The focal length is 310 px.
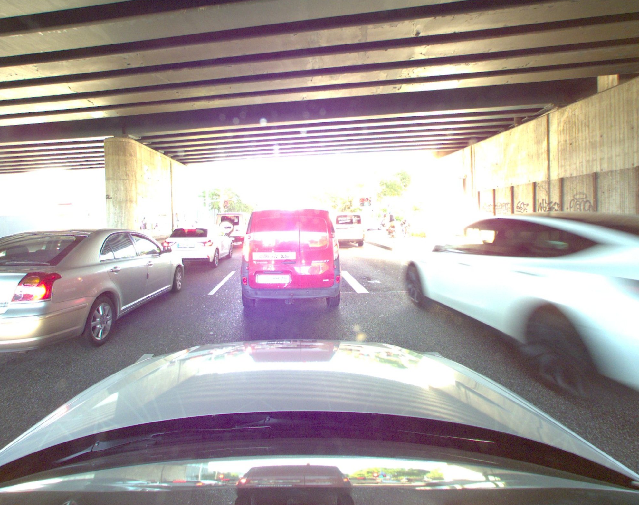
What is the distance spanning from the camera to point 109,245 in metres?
4.12

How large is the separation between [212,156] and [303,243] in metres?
14.1

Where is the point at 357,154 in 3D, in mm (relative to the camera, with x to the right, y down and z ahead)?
(2138, -5792, 18531)

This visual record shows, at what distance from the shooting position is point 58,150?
14.1m

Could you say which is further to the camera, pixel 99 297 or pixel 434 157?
pixel 434 157

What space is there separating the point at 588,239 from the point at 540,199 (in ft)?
32.7

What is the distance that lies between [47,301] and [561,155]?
42.9 feet

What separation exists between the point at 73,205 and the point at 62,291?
233ft

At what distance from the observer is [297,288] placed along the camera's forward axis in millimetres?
5193

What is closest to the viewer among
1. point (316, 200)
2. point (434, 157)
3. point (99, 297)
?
point (99, 297)

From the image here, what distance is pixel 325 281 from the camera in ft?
17.4

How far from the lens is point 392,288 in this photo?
24.1ft

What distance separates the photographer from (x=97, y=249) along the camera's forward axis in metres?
3.80

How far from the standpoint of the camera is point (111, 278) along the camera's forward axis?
3902 mm

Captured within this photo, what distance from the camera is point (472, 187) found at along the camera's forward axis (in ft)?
50.0

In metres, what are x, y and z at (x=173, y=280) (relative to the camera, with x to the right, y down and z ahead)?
(-3.02, 0.57, 6.18)

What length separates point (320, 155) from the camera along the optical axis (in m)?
18.3

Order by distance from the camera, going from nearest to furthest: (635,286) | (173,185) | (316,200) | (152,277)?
(635,286)
(152,277)
(173,185)
(316,200)

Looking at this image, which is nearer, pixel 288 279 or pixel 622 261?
pixel 622 261

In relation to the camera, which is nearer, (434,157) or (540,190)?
(540,190)

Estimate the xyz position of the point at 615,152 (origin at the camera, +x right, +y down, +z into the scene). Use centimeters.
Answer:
(761, -261, 879)

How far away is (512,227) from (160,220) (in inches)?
572

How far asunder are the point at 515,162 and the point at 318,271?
10.8 meters
